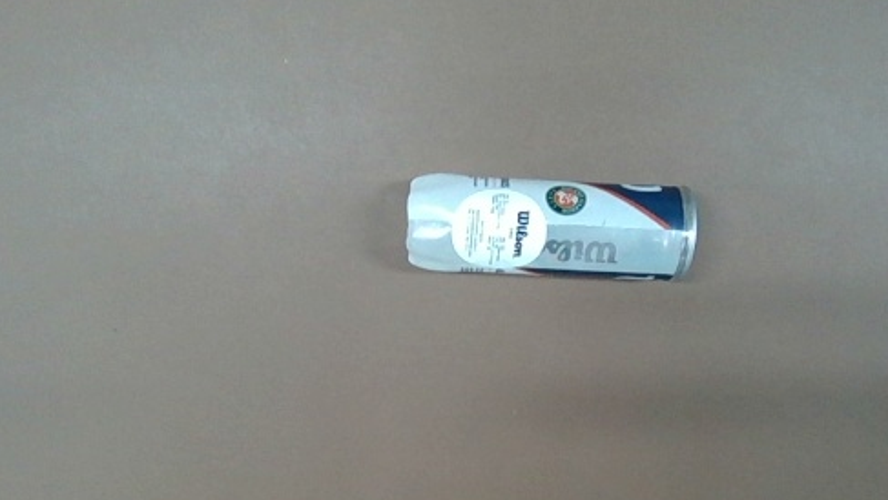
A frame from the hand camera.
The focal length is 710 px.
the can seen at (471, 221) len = 0.213 m
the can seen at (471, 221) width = 0.070 m
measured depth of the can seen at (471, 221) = 0.523 m
